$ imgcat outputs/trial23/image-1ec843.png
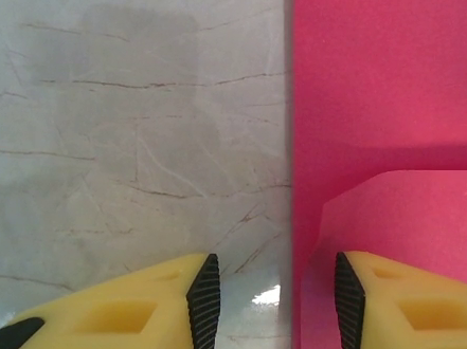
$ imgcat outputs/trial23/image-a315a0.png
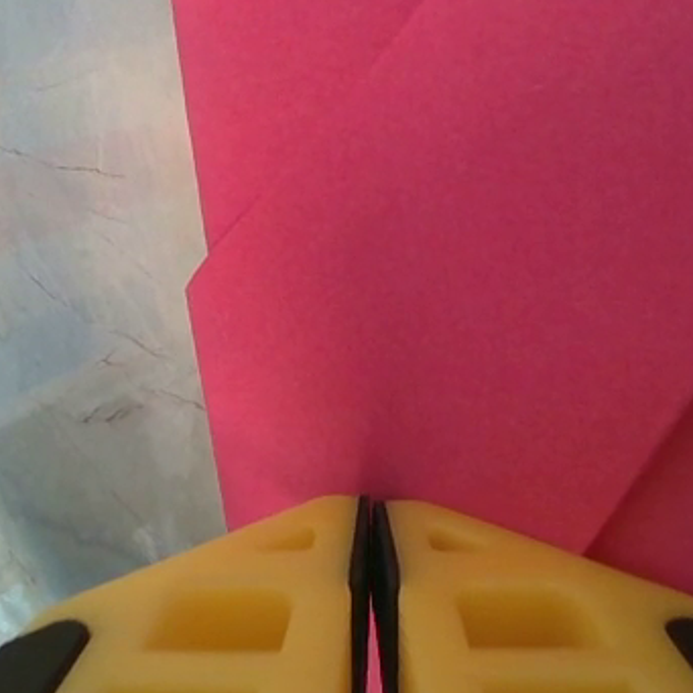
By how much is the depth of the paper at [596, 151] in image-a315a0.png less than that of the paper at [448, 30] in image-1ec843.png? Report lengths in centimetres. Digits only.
3.6
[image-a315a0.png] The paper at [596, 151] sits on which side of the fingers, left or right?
right
